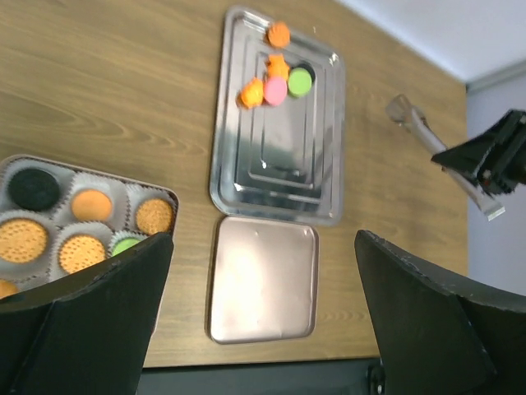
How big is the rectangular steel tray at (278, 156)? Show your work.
True size ≈ 34.5 cm
Opposite edges: (273, 218), (291, 29)
Apparent size = √((291 - 273)² + (218 - 29)²) = 190 px
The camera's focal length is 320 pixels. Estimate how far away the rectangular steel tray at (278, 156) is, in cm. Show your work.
Depth = focal length × true size / apparent size = 320 × 34.5 / 190 = 58.1 cm
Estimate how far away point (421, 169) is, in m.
0.75
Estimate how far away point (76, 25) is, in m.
0.41
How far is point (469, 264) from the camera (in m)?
0.84
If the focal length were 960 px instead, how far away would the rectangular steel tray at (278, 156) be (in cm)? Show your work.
Depth = focal length × true size / apparent size = 960 × 34.5 / 190 = 174.3 cm
